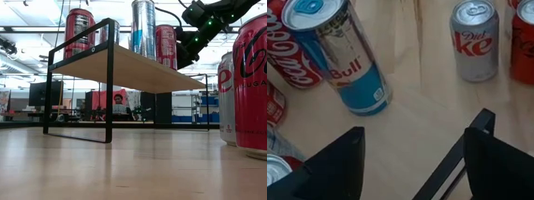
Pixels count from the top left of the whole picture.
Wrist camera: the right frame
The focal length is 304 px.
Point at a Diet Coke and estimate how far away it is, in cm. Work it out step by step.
Pixel: (474, 36)
Edges: (452, 39), (498, 39)
Apparent span = 498 - 452 = 46 px
Physical span ≈ 6.0 cm
Distance = focal length * physical span / apparent span = 304 * 6.0 / 46 = 39.7 cm
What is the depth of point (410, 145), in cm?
28.4
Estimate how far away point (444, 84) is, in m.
0.492
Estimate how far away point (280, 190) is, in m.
0.062
